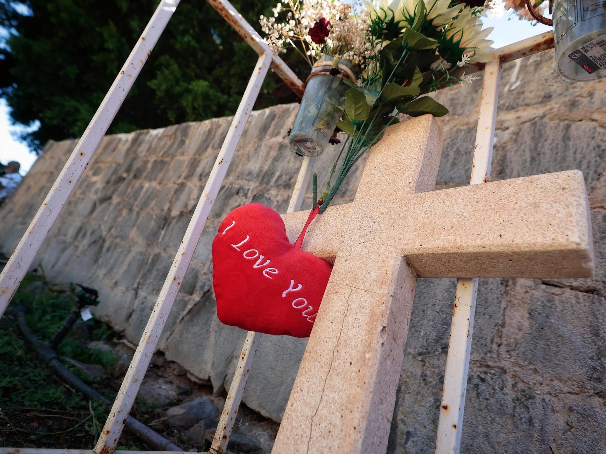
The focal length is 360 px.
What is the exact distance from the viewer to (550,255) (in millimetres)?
499

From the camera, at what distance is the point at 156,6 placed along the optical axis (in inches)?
193

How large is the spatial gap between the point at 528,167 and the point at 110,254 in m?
2.45

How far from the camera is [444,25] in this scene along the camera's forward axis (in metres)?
0.78

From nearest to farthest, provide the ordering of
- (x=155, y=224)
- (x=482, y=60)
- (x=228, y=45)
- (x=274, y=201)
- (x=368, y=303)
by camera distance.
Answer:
(x=368, y=303) < (x=482, y=60) < (x=274, y=201) < (x=155, y=224) < (x=228, y=45)

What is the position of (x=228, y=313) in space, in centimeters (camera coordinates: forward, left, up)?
(72, 15, -18)

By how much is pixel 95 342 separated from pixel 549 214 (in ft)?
7.00

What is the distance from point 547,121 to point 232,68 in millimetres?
4184

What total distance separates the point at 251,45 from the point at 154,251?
1.55 metres

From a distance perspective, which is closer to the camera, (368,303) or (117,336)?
(368,303)

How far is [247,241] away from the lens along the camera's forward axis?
2.35 feet

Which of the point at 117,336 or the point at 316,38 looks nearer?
the point at 316,38

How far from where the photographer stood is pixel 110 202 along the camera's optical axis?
281 centimetres

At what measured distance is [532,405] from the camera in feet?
2.81

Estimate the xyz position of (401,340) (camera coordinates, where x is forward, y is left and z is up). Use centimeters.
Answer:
(60, -16, -19)

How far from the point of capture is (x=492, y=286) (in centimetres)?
102

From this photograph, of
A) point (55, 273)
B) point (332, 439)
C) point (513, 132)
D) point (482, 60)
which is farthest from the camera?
point (55, 273)

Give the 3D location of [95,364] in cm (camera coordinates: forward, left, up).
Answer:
(162, 97, -64)

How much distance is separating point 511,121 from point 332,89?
68 cm

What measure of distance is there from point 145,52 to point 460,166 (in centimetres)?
103

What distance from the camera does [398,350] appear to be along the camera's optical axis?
0.59m

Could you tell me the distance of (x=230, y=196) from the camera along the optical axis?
6.53ft

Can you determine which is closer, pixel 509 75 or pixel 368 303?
pixel 368 303
